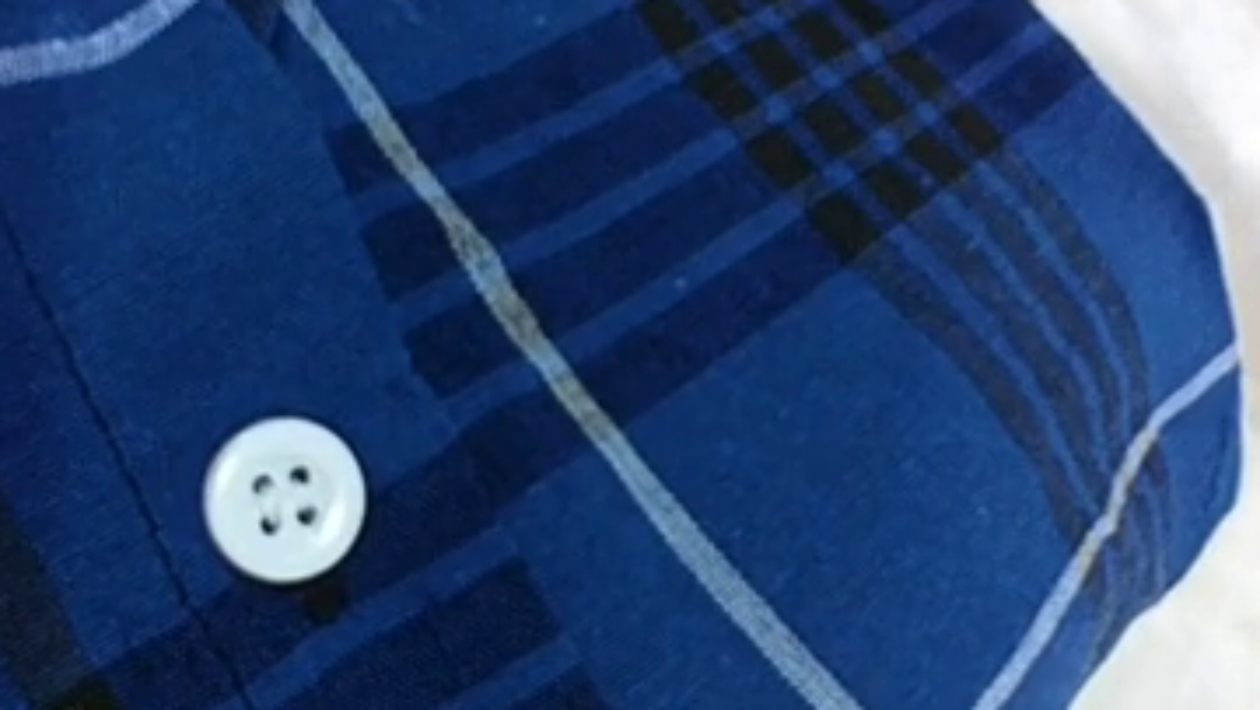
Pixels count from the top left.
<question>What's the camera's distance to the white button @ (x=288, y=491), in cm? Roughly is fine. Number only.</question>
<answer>9</answer>
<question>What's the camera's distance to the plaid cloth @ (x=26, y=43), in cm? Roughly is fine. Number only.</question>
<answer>9</answer>
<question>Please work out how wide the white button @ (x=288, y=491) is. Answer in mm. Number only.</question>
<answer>12</answer>
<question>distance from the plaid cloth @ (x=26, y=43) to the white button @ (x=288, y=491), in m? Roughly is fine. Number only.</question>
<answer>0.04</answer>
